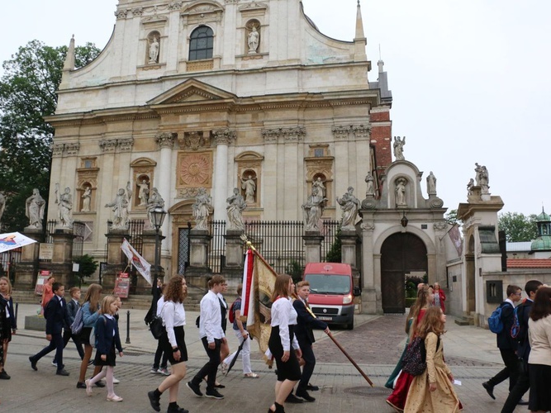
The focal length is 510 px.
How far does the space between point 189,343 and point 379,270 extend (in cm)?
1158

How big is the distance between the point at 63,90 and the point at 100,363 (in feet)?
110

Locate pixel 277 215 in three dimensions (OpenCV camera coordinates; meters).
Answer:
(0.10, 0.57, 30.54)

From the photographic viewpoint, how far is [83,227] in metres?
33.2

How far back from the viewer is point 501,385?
28.2ft

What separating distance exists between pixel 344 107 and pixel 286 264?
1068cm

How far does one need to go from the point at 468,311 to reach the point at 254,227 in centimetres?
1368

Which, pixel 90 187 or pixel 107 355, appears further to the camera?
pixel 90 187

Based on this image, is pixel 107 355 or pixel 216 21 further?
pixel 216 21

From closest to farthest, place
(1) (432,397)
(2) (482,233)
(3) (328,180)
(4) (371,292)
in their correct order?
1. (1) (432,397)
2. (2) (482,233)
3. (4) (371,292)
4. (3) (328,180)

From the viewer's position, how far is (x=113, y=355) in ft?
23.5

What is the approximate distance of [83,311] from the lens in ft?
27.2

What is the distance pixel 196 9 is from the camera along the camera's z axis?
3490 cm

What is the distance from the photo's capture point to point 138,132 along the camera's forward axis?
3419 centimetres

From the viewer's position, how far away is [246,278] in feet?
26.4

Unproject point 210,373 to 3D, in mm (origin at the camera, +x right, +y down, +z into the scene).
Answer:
(-933, 2392, 7285)

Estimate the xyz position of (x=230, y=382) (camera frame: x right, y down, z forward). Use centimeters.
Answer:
(-76, 294, 855)

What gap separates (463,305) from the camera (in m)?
19.2

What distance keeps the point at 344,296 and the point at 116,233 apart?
40.5 ft

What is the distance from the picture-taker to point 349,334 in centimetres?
1556

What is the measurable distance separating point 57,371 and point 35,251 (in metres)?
17.7

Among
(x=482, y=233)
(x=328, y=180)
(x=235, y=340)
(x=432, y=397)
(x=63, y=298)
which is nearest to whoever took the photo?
(x=432, y=397)

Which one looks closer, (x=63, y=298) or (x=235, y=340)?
(x=63, y=298)
